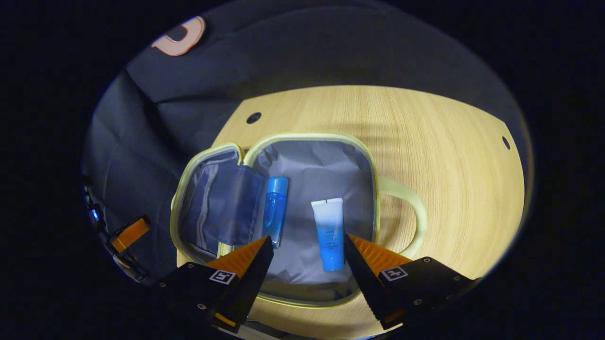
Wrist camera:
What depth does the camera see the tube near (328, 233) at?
19.2 cm
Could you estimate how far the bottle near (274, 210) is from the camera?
24.1 cm
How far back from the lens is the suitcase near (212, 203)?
29.3 cm
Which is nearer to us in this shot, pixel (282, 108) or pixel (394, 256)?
Pixel (394, 256)
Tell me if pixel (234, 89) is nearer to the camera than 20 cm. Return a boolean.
False
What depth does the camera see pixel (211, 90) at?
41.0 cm
